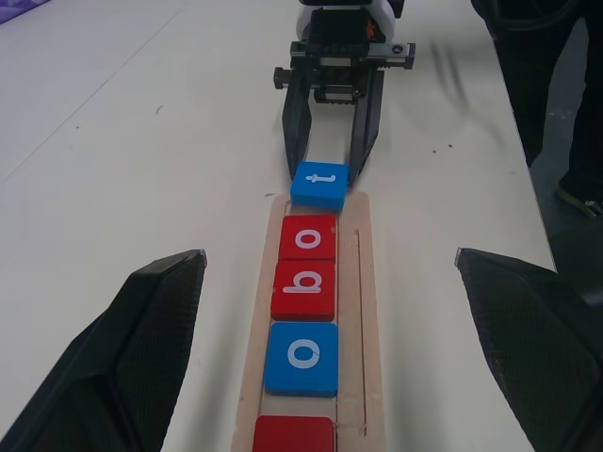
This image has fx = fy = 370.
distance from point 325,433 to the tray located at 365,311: 62 mm
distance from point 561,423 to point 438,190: 175 mm
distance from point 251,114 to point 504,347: 262 mm
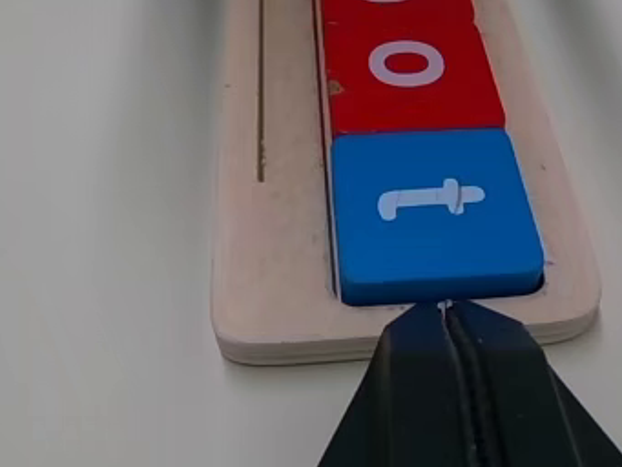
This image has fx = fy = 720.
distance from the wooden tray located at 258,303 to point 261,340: 7 mm
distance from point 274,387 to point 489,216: 45 mm
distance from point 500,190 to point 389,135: 23 mm
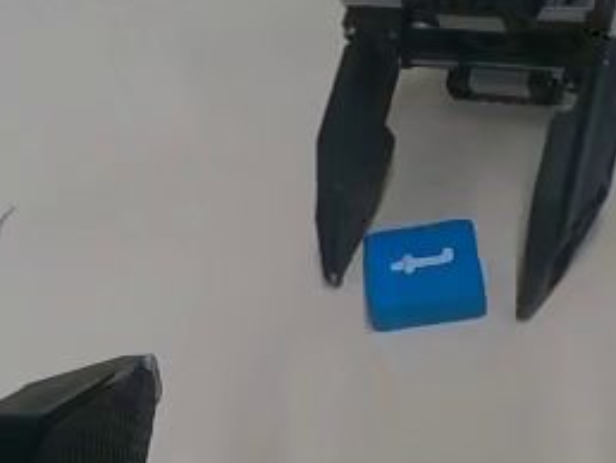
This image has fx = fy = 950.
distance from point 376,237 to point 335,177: 21 mm
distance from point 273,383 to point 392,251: 50 mm
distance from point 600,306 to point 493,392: 40 mm
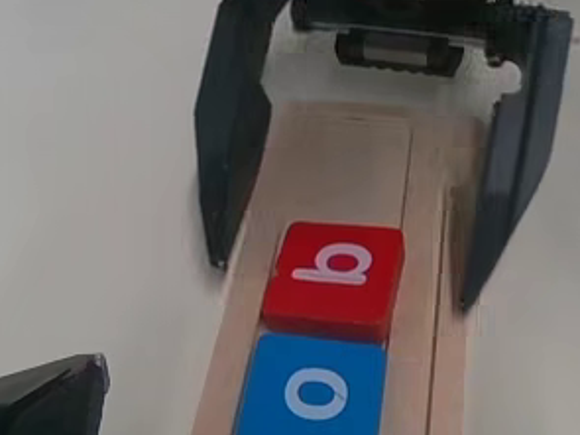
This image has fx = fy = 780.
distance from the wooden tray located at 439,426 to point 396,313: 30 mm
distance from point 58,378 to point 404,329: 109 mm
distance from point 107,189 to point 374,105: 83 mm
